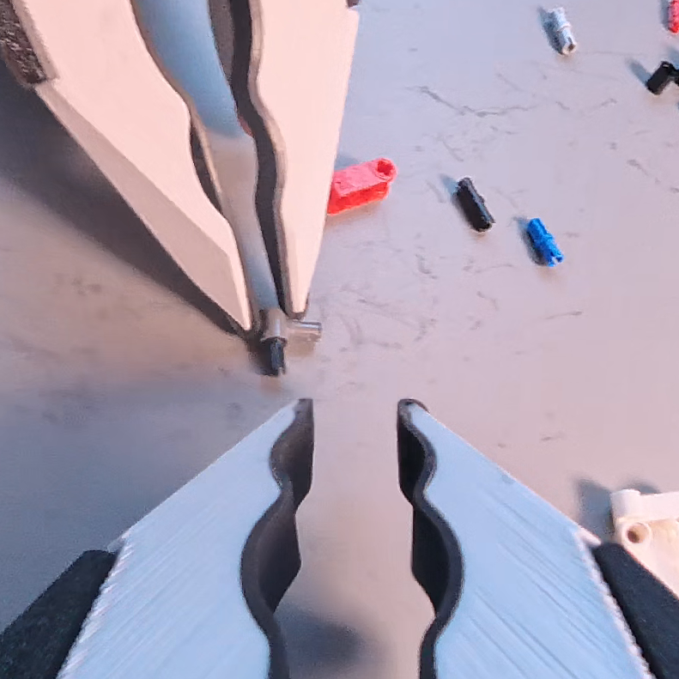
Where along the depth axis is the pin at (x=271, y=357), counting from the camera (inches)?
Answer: 6.8 in.
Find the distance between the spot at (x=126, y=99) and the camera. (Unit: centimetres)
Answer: 14.5 cm.
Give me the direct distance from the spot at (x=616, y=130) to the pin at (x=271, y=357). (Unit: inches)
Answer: 6.3 in.
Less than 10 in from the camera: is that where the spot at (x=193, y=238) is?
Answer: Yes.
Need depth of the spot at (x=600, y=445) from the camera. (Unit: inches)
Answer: 7.5 in.
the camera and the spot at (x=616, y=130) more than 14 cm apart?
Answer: Yes.
